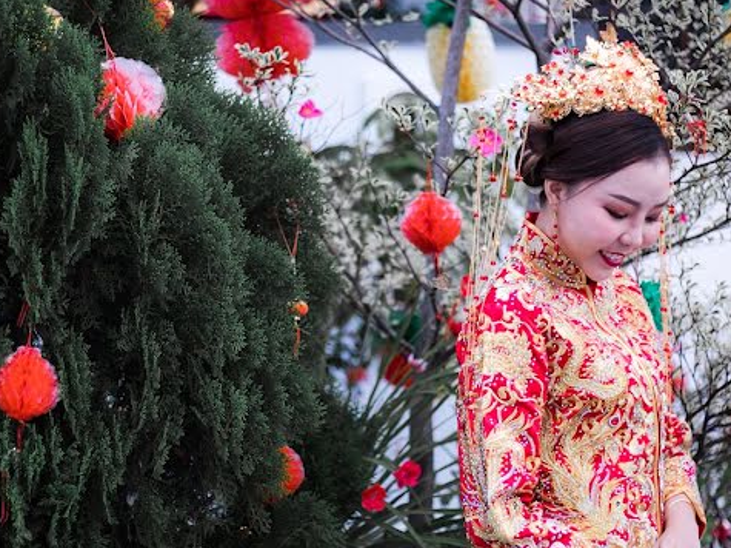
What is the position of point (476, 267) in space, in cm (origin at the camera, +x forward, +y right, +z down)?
(227, 20, -1)

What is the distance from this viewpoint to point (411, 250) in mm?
4053

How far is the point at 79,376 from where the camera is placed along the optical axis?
2.10m

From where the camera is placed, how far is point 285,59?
3.57 metres

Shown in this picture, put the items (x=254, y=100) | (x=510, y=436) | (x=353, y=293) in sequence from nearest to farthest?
1. (x=510, y=436)
2. (x=254, y=100)
3. (x=353, y=293)

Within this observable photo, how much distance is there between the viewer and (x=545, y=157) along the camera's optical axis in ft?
6.98

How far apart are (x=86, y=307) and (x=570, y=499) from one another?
0.88 meters

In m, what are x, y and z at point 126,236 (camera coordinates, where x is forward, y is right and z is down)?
(2.22, -0.41, -0.07)

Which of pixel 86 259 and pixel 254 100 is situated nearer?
pixel 86 259

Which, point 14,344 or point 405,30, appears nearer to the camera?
point 14,344

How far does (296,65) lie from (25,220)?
1.62m

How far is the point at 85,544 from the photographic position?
83.7 inches

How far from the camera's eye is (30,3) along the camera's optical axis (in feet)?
7.29

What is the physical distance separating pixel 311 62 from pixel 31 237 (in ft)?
12.9

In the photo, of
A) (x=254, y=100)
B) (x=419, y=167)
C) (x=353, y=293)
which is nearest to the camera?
(x=254, y=100)

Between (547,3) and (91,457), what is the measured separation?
1.93 meters

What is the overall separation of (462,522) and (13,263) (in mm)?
1531

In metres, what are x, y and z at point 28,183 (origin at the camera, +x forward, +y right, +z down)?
(2.12, -0.56, -0.15)

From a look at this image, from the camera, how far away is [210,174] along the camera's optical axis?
7.73 ft

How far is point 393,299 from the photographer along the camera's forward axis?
437cm

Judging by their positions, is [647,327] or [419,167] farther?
[419,167]

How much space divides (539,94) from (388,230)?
1.77m

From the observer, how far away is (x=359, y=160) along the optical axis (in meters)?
3.95
